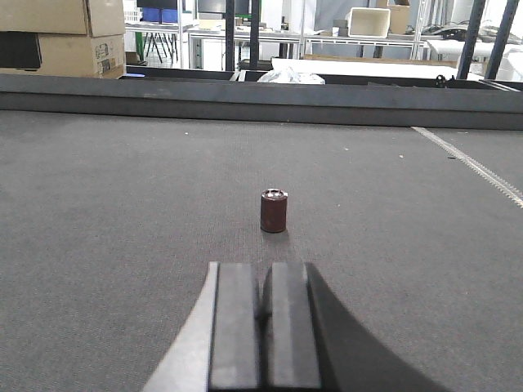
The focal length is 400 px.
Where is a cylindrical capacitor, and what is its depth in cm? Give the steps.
Position in the image: (273, 220)
Opposite edges: (274, 189), (274, 232)
Size in pixels = 232 - 189 = 43 px
Actual size ≈ 4.8 cm
Distance from the camera = focal length * actual size / size in pixels = 400 * 4.8 / 43 = 44.7 cm
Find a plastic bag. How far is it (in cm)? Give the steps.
Position in the image: (286, 75)
Opposite edges: (265, 74), (320, 76)
Size in pixels = sqrt((320 - 265)^2 + (76 - 74)^2) = 55 px
Actual size ≈ 22.0 cm
Distance from the camera = focal length * actual size / size in pixels = 400 * 22.0 / 55 = 160.0 cm
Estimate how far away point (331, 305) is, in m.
0.092
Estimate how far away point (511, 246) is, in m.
0.445
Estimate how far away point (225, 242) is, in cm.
42.9
